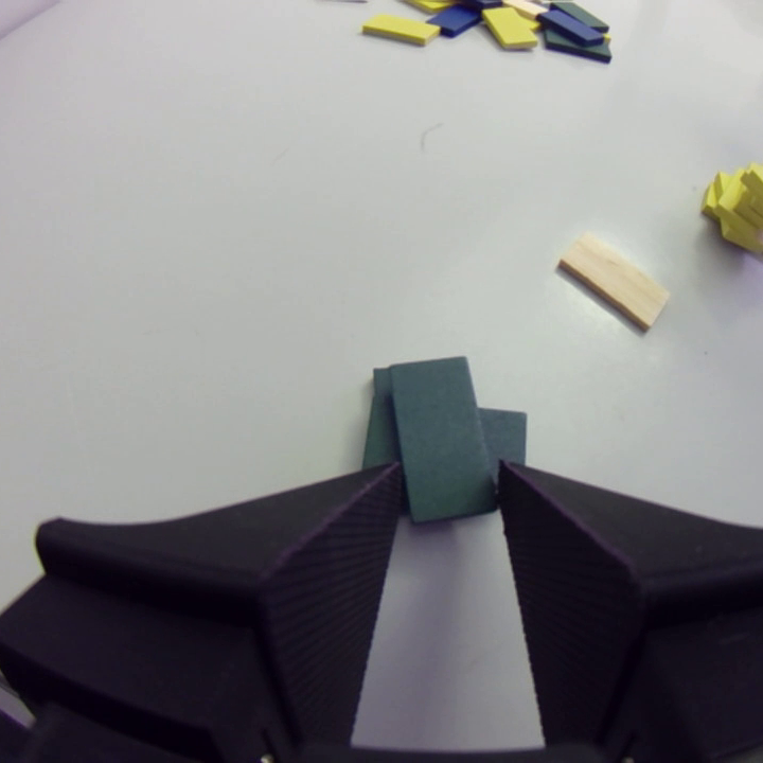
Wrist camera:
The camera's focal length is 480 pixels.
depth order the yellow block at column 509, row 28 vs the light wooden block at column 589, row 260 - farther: The yellow block
